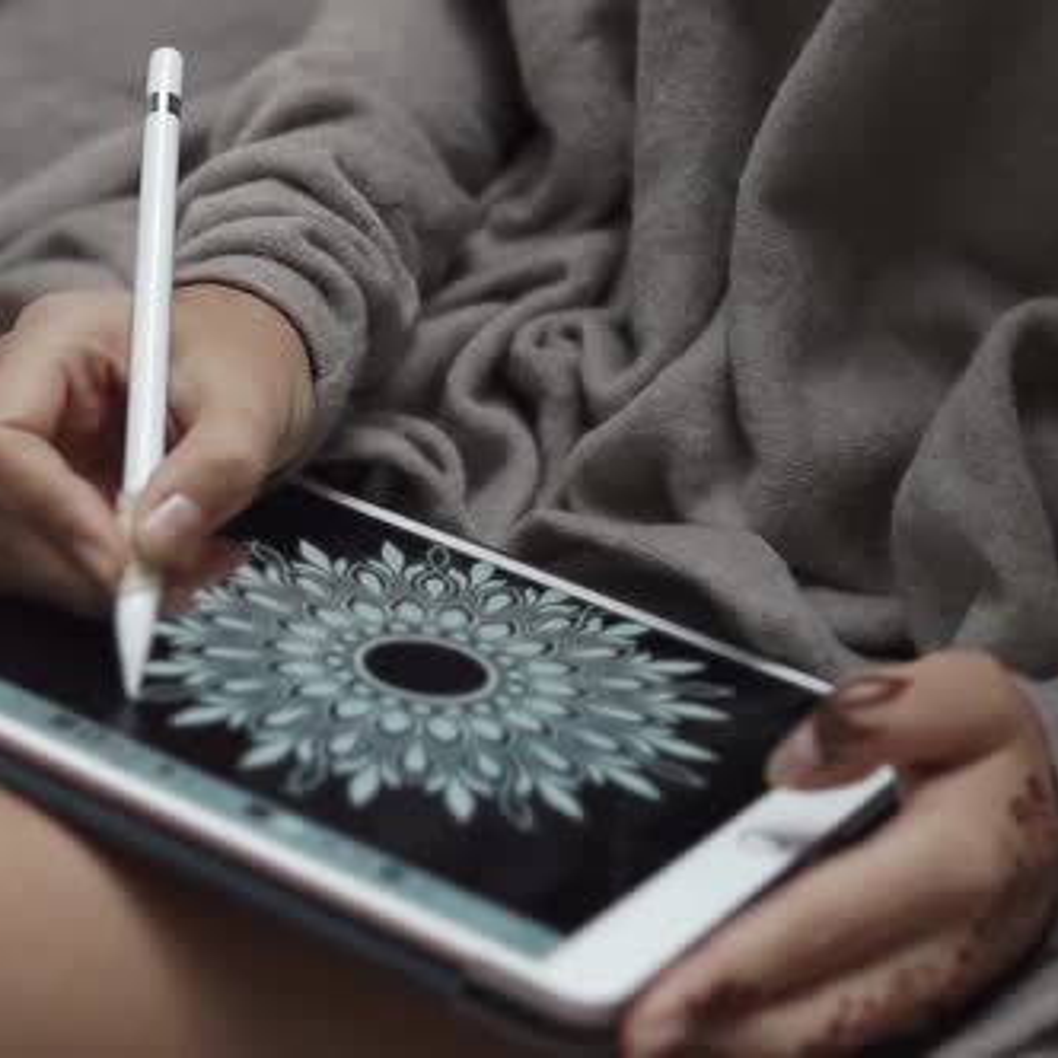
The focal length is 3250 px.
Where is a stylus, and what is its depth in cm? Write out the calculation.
Position in the image: (148, 342)
Edge pixels: (129, 693), (167, 49)
Apparent span = sqrt((167 - 129)^2 + (693 - 49)^2) = 645 px
Real span ≈ 16.5 cm
Distance = focal length * real span / apparent span = 3250 * 16.5 / 645 = 83.1 cm
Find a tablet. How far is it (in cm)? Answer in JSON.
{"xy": [352, 731], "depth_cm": 76.3}
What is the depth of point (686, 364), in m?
0.910
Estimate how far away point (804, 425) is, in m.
0.889
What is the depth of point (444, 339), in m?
0.968
